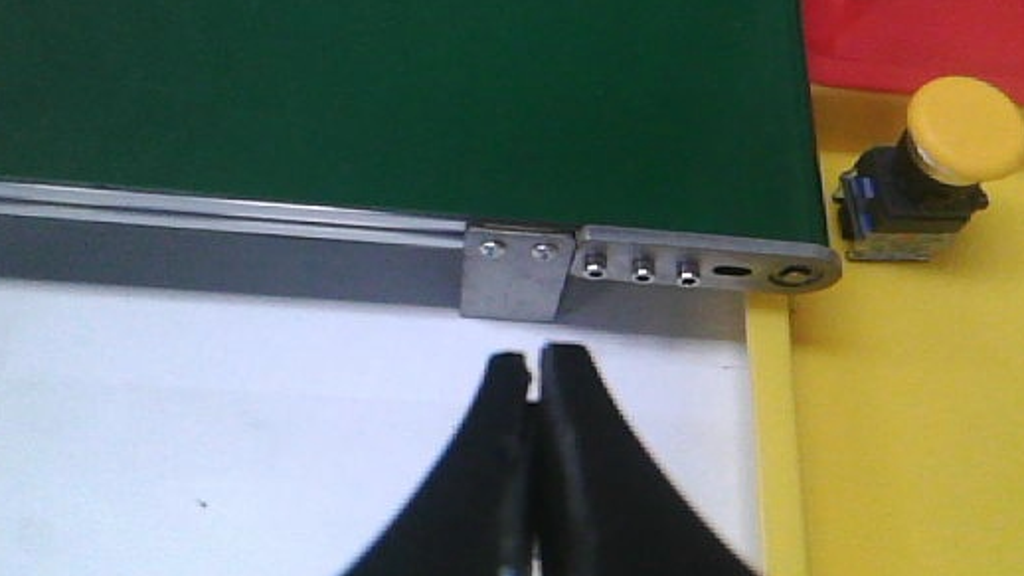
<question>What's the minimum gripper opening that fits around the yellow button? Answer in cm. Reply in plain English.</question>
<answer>Width-wise, the yellow button comes in at 3.6 centimeters.</answer>
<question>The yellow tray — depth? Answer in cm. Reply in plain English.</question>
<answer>In this image, the depth of the yellow tray is roughly 33.7 centimeters.</answer>
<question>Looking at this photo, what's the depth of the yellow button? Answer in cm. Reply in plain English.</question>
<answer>Along the camera's viewing axis, the yellow button is 30.6 centimeters out.</answer>
